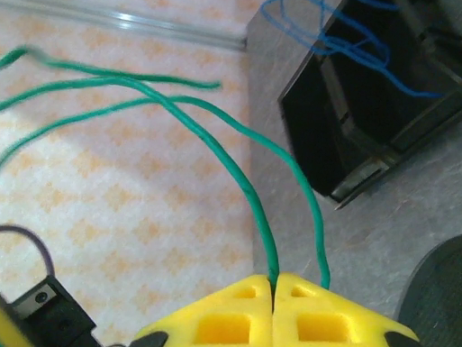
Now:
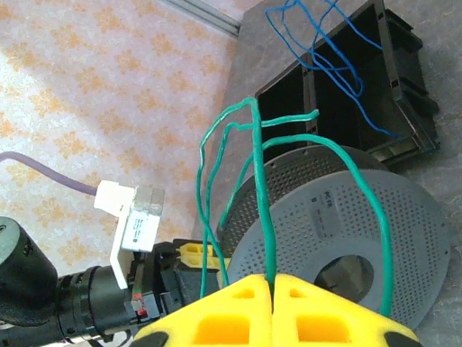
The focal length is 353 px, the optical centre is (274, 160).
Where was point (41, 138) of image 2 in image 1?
[90, 197]
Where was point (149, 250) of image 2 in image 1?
moved
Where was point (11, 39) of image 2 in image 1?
[42, 114]
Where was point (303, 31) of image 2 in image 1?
[307, 20]
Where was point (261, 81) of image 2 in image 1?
[280, 84]
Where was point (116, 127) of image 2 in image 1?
[155, 169]
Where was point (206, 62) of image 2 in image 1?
[224, 84]
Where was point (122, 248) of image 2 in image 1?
moved
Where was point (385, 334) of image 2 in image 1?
on the gripper
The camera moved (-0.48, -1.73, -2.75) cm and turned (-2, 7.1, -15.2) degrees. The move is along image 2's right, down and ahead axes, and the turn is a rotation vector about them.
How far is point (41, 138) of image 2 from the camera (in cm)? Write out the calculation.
Same point in image 1: (90, 197)
Lens distortion: small
Corrected for the turn = (90, 197) rotated by (2, -7.1, 15.2) degrees = (29, 128)
Shift in x = 29 − 41 = -12 px
Pixels from centre = 29 − 274 = -245 px
Depth = (focal length × move right − pixels from centre × move ahead) ÷ shift = (353 × (-0.48) − (-245) × (-2.75)) ÷ (-12) = (-169.44 − 673.75) ÷ (-12) = -843.19 ÷ (-12) = 70.3 cm
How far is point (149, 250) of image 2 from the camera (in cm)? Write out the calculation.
Same point in image 1: it moved, so can't triangulate
Estimated depth ≈ 28.4 cm
